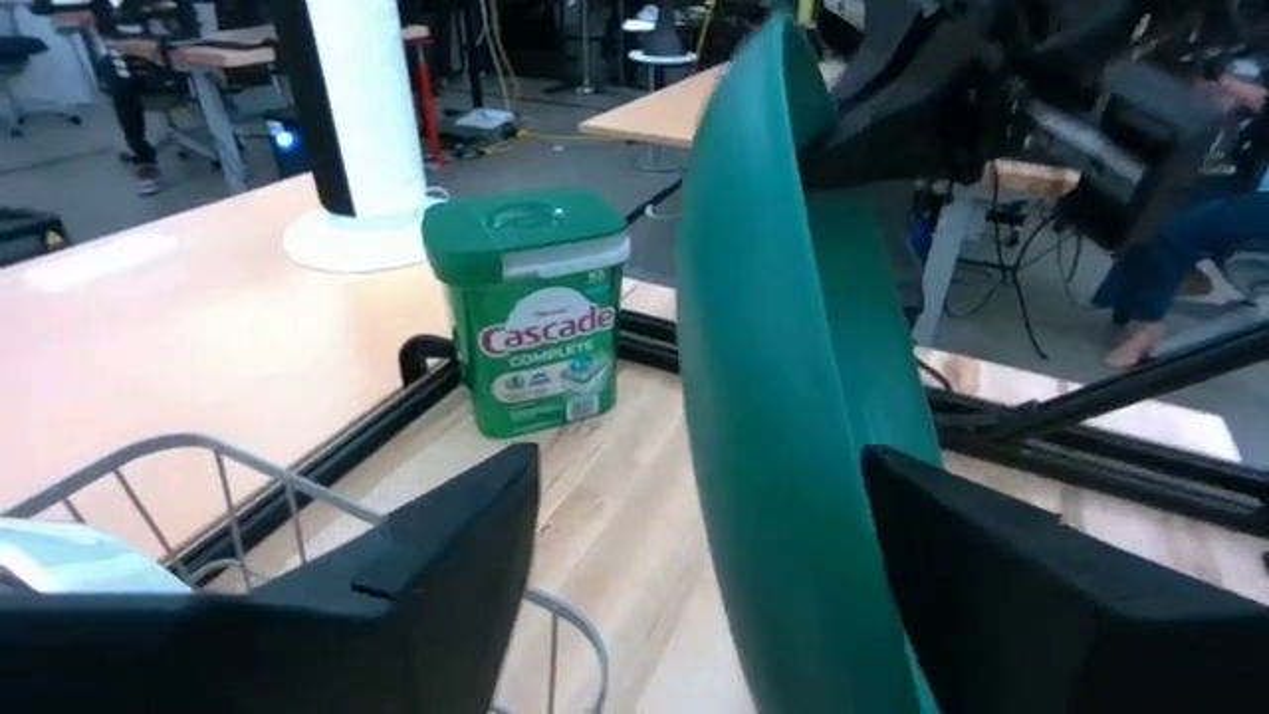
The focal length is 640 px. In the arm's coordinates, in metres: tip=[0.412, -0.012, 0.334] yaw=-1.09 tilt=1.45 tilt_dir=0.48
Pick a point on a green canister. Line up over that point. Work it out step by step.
Green canister: pixel (530, 246)
Going straight down, the gripper lands at: (700, 475)
Error right in the image: about -0.095 m
Error up in the image: about 0.401 m
Image right, in the arm's axes = (cos(yaw), sin(yaw)) = (cos(-1.09), sin(-1.09)) = (0.462, -0.887)
Image up, in the arm's axes = (-sin(yaw), cos(yaw)) = (0.887, 0.462)
Move = error right * image right + error up * image up = -0.095 * (0.462, -0.887) + 0.401 * (0.887, 0.462) = (0.312, 0.270) m
Goal = tip + move = (0.412, -0.012) + (0.312, 0.270) = (0.724, 0.258) m
Length of the move = sqrt(0.312^2 + 0.270^2) = 0.413 m
Lined up before moving (within 0.02 m)? 0.413 >= 0.02, so no
